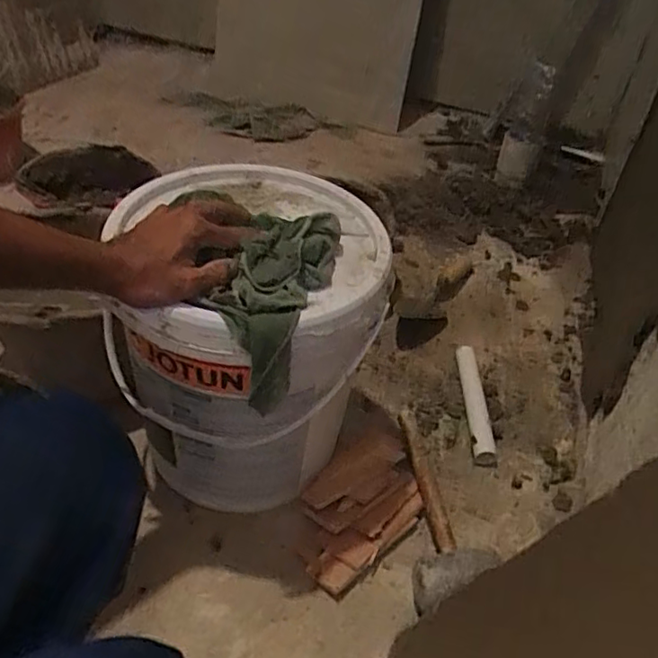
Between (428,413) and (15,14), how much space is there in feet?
6.869

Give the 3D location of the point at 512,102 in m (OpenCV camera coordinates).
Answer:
(0.546, -0.672, 1.807)

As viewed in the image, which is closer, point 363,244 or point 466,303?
point 363,244

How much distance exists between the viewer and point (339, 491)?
79.5 centimetres

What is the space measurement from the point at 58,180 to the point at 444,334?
0.862 metres

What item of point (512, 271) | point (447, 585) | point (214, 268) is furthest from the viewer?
point (512, 271)

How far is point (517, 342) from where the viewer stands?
1.126m

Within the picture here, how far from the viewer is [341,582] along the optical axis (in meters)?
0.717

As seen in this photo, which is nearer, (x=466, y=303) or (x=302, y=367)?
(x=302, y=367)

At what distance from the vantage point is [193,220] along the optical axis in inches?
23.24

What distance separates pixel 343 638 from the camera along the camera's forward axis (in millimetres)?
676

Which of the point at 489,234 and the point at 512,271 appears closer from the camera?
the point at 512,271

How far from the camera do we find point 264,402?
1.868 feet

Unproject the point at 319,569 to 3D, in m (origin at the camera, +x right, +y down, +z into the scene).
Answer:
(-0.011, 0.288, 0.729)

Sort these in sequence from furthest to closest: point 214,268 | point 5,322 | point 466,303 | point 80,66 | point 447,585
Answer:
1. point 80,66
2. point 466,303
3. point 5,322
4. point 447,585
5. point 214,268

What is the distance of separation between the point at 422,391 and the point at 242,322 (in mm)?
530

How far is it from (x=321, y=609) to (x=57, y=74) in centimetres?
223.2

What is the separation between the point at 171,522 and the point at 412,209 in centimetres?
110.7

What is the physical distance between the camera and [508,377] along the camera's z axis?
103.0cm

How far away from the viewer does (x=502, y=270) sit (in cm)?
130.3

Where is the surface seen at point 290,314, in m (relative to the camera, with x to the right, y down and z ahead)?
(-0.035, -0.014, 0.558)

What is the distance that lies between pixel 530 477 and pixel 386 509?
23.9cm

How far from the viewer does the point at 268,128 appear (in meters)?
2.006
